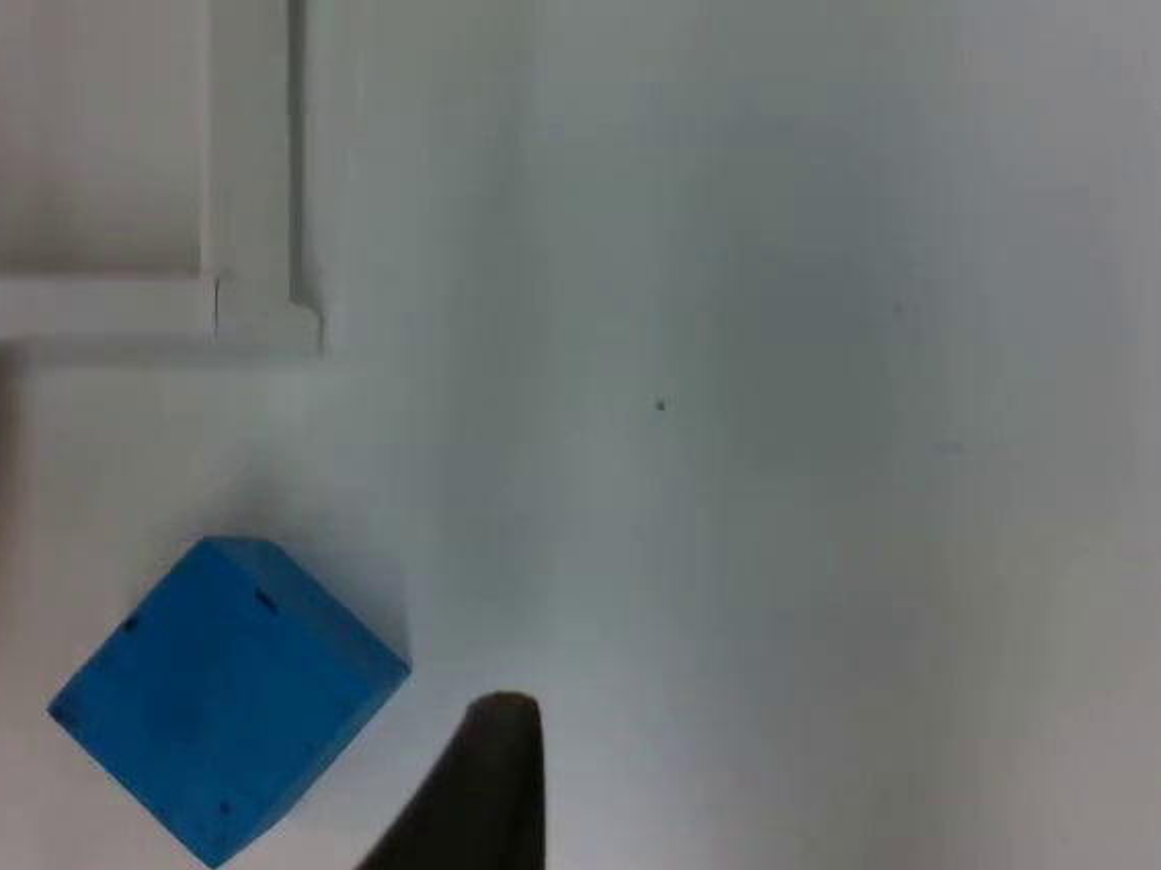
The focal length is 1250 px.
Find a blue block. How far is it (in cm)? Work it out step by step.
Pixel: (238, 678)
Opposite edges: (134, 793), (322, 589)
Apparent span = sqrt((322 - 134)^2 + (793 - 589)^2) = 277 px
True span: about 6.0 cm
Depth = focal length * true span / apparent span = 1250 * 6.0 / 277 = 27.1 cm
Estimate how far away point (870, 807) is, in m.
0.299
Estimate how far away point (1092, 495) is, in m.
0.306
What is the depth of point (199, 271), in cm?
32.2
